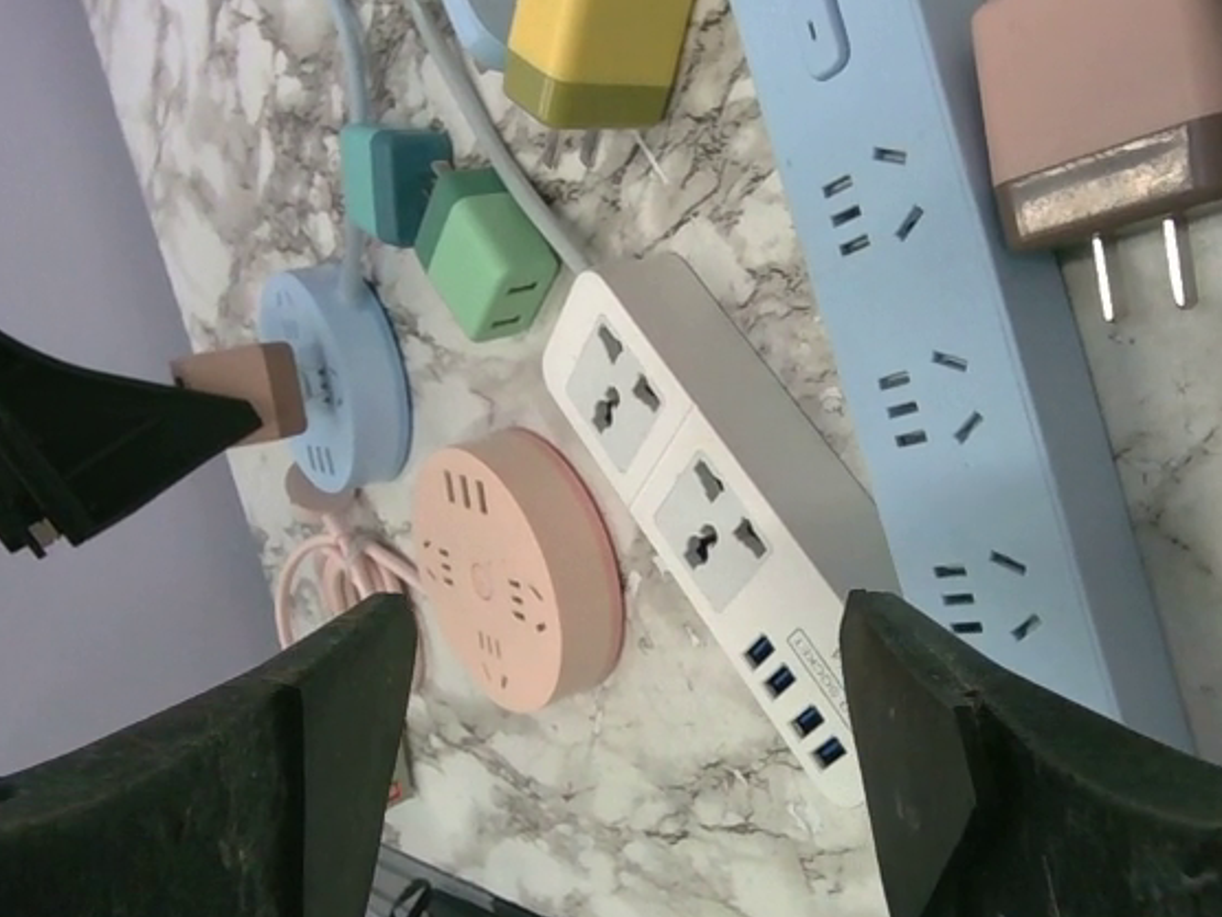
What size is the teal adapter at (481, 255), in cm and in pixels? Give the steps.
Actual size ≈ 5.4 cm
Edge pixels: (433, 189), (531, 322)
Size in pixels = √((531 - 433)² + (322 - 189)²) = 165 px
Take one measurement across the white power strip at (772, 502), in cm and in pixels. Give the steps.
Actual size ≈ 5.7 cm
Edge pixels: (670, 572), (838, 458)
Size in pixels = √((838 - 670)² + (572 - 458)²) = 203 px
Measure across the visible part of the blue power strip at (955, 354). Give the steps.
Actual size ≈ 4.7 cm
Edge pixels: (845, 386), (1073, 321)
Size in pixels = √((1073 - 845)² + (386 - 321)²) = 237 px
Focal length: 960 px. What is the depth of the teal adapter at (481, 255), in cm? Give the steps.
Depth = focal length · actual size / size in pixels = 960 · 5.4 / 165 = 31.4 cm
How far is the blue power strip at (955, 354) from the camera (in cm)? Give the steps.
Depth = focal length · actual size / size in pixels = 960 · 4.7 / 237 = 19.0 cm
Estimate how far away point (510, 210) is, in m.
0.32
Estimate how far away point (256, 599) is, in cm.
73.9
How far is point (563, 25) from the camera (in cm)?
23.1
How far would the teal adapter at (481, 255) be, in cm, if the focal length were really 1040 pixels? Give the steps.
Depth = focal length · actual size / size in pixels = 1040 · 5.4 / 165 = 34.0 cm
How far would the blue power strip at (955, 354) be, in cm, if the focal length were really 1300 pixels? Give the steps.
Depth = focal length · actual size / size in pixels = 1300 · 4.7 / 237 = 25.8 cm
